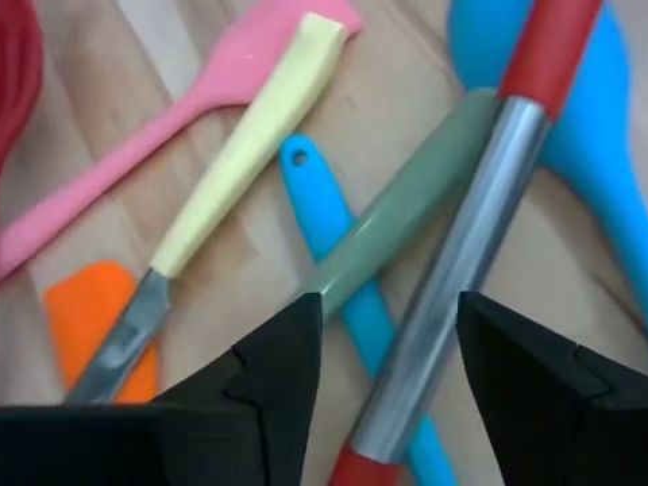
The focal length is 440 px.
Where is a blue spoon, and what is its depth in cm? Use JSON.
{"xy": [586, 153], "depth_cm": 14.1}
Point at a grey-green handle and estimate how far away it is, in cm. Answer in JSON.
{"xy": [434, 174], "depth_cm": 13.7}
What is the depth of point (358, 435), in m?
0.12
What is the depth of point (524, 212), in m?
0.15
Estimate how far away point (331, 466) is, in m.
0.14
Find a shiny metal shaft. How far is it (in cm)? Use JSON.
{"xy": [407, 382], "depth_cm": 12.0}
